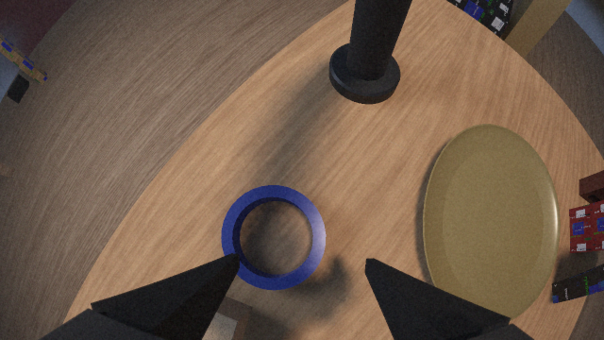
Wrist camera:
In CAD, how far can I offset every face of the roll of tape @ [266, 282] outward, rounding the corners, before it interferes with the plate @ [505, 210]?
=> 10 cm.
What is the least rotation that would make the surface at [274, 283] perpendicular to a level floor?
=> 90°.
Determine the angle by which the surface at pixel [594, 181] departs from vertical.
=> 0°.
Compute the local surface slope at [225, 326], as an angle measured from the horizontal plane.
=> 0°.
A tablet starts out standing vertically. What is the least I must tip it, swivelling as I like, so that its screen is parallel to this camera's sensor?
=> 74°.
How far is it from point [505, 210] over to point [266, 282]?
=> 29 cm.
